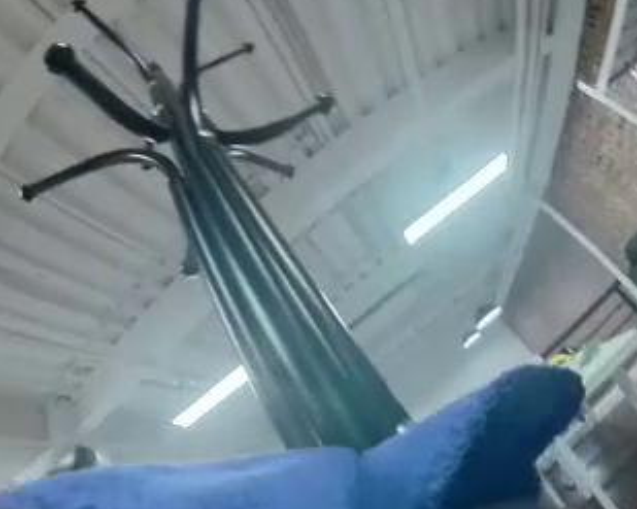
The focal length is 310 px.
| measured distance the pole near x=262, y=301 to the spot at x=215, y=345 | 3.4 m. |
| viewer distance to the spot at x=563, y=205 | 3.2 m. |
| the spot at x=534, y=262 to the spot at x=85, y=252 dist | 5.7 m. |
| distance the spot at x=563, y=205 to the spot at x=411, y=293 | 2.3 m. |
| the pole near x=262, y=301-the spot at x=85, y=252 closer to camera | The pole near x=262, y=301. |
